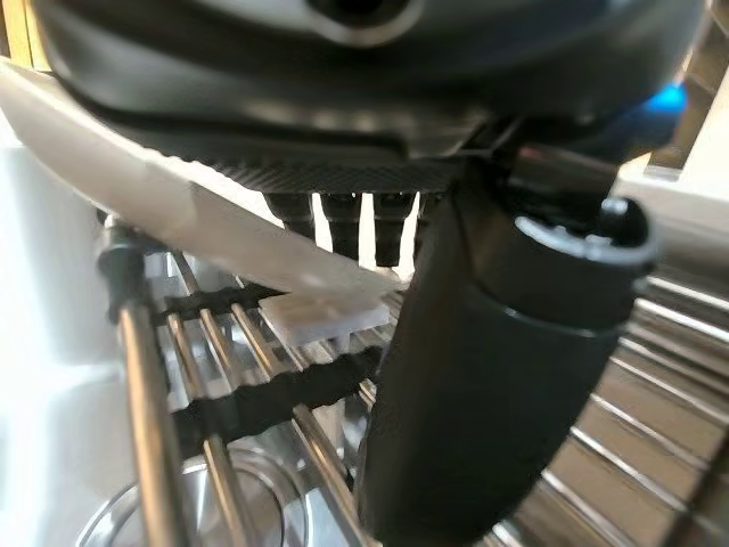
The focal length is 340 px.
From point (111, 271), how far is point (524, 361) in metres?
0.149

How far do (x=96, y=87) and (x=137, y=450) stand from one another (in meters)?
0.082

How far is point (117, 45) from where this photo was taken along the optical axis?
0.045 metres

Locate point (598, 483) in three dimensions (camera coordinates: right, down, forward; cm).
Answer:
(7.7, 6.8, 12.2)

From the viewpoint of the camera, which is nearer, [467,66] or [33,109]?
[467,66]

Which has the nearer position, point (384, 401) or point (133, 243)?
point (384, 401)

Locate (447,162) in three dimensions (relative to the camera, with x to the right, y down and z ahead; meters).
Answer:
(0.012, -0.023, 0.063)

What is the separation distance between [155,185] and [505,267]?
0.119m

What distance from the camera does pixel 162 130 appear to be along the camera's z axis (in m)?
0.056

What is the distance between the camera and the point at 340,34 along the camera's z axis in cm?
4.5

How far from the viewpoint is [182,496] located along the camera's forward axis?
0.268ft

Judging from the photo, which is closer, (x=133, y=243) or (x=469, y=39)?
(x=469, y=39)

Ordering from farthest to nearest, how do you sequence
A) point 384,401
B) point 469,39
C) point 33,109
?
point 33,109 > point 384,401 > point 469,39

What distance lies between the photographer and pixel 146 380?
0.324ft

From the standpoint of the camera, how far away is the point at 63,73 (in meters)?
0.048

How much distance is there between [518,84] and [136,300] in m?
0.135

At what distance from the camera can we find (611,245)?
0.049m

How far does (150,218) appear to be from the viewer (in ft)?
0.394

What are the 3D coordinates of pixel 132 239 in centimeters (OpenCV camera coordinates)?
(-9.9, -2.0, 13.8)

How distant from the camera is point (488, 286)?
48 millimetres

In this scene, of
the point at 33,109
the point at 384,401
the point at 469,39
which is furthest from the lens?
the point at 33,109
